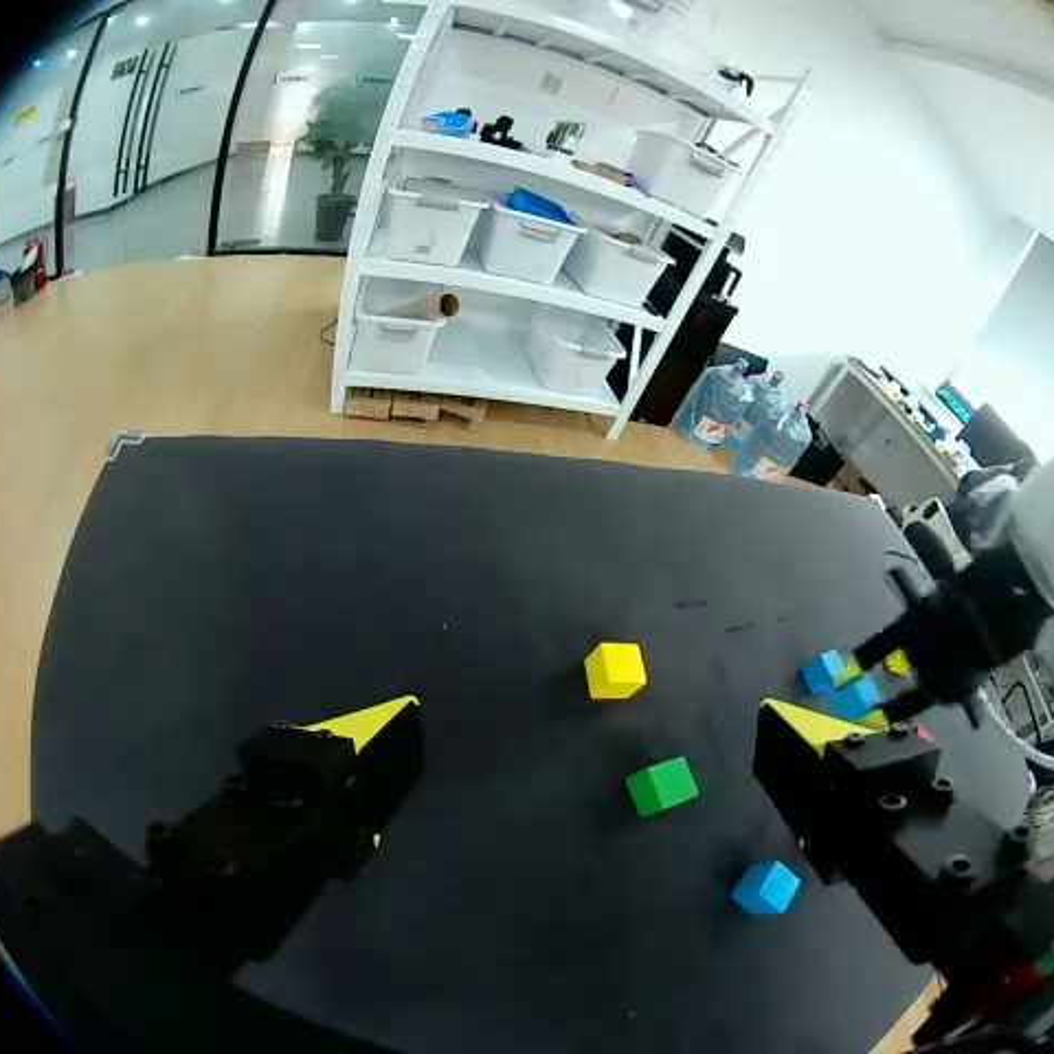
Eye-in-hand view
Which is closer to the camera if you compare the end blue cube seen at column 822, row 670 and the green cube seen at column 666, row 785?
the green cube
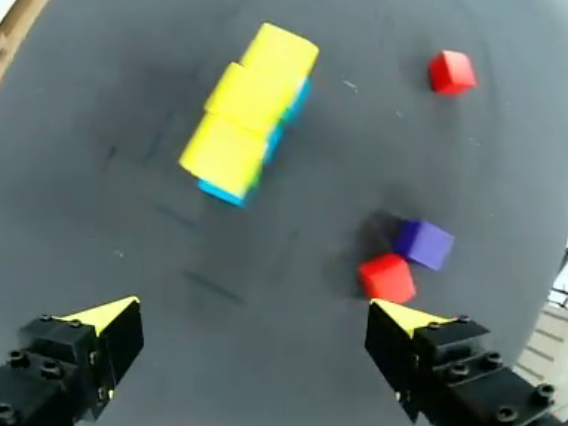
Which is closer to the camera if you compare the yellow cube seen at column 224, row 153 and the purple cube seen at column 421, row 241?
the yellow cube
